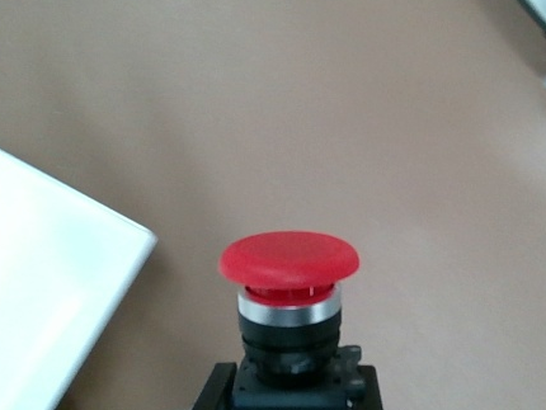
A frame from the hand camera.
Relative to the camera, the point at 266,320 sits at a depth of 142 mm.
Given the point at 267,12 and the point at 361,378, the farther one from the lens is the point at 267,12.
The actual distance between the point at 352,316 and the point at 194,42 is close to 342 mm.
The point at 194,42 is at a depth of 559 mm.
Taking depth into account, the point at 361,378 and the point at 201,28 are 501 mm apart.
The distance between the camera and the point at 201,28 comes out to 562 mm.
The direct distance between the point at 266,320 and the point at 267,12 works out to 483 mm.
